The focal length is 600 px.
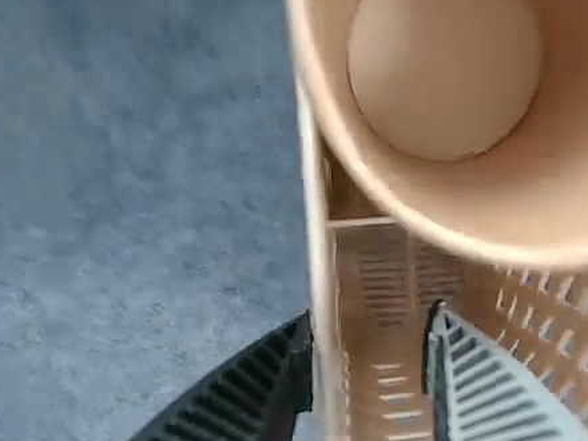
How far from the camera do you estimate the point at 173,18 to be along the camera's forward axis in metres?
0.26

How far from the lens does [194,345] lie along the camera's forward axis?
28.0 cm

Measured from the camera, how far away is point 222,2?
259 millimetres

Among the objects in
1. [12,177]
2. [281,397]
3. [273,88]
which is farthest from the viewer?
[12,177]

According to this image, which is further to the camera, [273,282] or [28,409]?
[28,409]

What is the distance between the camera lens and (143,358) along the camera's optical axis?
283 millimetres

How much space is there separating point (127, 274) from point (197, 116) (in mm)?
78

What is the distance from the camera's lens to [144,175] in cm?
27.4

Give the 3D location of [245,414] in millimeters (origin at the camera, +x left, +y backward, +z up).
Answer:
(8, -101, -33)

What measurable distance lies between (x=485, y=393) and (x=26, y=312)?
245 mm

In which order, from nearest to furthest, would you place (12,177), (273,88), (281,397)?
(281,397), (273,88), (12,177)

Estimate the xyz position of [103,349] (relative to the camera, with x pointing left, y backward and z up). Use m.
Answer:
(0.087, -0.286, -0.060)

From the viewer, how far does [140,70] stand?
268 mm

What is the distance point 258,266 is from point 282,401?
16.0 cm

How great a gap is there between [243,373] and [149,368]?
186 mm

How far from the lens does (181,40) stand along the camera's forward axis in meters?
0.26

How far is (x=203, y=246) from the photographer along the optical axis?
274 millimetres

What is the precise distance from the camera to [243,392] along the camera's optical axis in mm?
107

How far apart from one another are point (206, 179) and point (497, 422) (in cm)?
19.8

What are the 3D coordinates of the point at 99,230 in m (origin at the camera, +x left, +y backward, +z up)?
(0.087, -0.279, -0.005)

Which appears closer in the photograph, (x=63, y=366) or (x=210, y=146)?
(x=210, y=146)

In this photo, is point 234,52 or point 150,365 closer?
point 234,52

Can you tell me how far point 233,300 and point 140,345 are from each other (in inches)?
1.90
